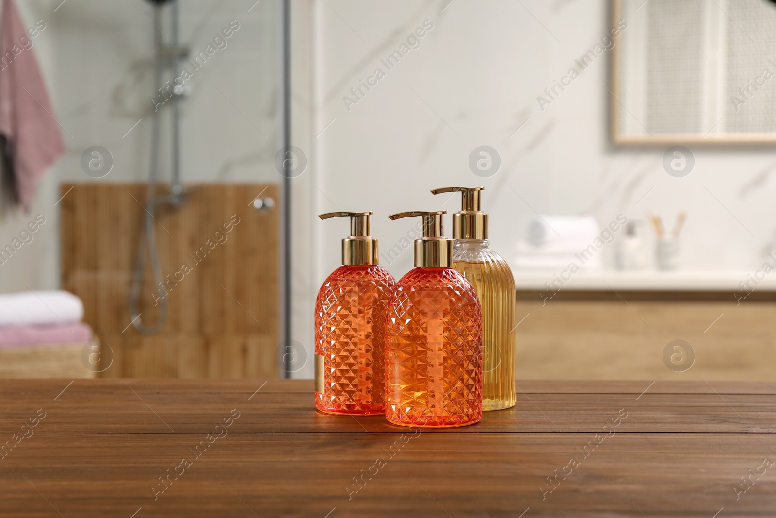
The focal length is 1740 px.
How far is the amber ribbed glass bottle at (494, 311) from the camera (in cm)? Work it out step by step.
Endpoints: (459, 187), (511, 407)
True size ≈ 19.7 cm
Size in pixels = √((511 − 459)² + (407 − 187)²) = 226 px
Distance from the camera = focal length × true size / size in pixels = 1740 × 19.7 / 226 = 151.7 cm
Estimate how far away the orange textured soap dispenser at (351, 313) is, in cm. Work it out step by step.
Endpoints: (359, 211), (350, 414)
True size ≈ 17.5 cm
Size in pixels = √((359 − 350)² + (414 − 211)²) = 203 px
Distance from the camera = focal length × true size / size in pixels = 1740 × 17.5 / 203 = 150.0 cm
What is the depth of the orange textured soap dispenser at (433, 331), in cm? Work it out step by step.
Endpoints: (434, 211), (433, 426)
True size ≈ 18.0 cm
Size in pixels = √((434 − 433)² + (426 − 211)²) = 215 px
Distance from the camera = focal length × true size / size in pixels = 1740 × 18.0 / 215 = 145.7 cm
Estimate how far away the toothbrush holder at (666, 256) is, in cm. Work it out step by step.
Endpoints: (667, 238), (667, 270)
True size ≈ 7.1 cm
Size in pixels = 270 − 238 = 32 px
Distance from the camera = focal length × true size / size in pixels = 1740 × 7.1 / 32 = 386.1 cm
